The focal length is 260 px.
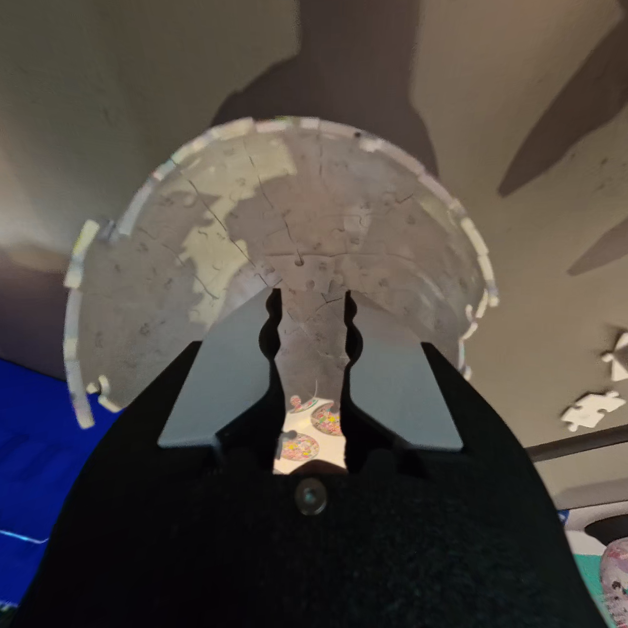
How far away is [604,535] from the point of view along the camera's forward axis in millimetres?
233

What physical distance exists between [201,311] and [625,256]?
0.228 m

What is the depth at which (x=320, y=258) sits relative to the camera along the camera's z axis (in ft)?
0.471

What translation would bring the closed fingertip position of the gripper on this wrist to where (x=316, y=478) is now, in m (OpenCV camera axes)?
(0.001, 0.043, -0.091)

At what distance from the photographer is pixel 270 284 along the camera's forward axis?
15.9 cm

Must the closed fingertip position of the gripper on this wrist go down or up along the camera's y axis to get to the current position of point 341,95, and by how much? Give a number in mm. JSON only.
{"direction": "up", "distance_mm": 90}

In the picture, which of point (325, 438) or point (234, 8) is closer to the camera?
point (234, 8)

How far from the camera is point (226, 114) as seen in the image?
0.425 feet

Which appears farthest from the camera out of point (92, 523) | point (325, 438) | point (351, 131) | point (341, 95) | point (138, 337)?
point (325, 438)

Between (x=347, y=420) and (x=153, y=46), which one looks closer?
(x=347, y=420)

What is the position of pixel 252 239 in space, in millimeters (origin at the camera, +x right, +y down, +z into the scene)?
(-30, -37, 129)

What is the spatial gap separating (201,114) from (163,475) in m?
0.154

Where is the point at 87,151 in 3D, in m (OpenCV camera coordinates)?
(-0.123, -0.089, 0.144)

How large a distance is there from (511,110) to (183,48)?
0.150 meters

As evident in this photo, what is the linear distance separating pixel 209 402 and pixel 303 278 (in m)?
0.097

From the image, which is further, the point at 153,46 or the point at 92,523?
the point at 153,46

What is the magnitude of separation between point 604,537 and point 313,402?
28.7 cm

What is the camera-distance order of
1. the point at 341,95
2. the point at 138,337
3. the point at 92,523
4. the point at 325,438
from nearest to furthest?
the point at 92,523 < the point at 138,337 < the point at 341,95 < the point at 325,438

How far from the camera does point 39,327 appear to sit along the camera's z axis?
8.32 inches

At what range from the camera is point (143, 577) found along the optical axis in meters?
0.040

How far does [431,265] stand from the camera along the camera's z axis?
0.096 m

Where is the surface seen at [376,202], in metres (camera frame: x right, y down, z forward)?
(0.022, -0.039, 0.093)

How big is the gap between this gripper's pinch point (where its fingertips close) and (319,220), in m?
0.041

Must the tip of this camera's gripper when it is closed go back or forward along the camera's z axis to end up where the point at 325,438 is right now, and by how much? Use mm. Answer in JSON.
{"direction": "forward", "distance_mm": 101}

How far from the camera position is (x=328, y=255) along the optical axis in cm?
14.0

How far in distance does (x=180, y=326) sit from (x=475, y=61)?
172mm

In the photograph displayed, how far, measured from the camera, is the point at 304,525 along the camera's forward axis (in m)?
0.045
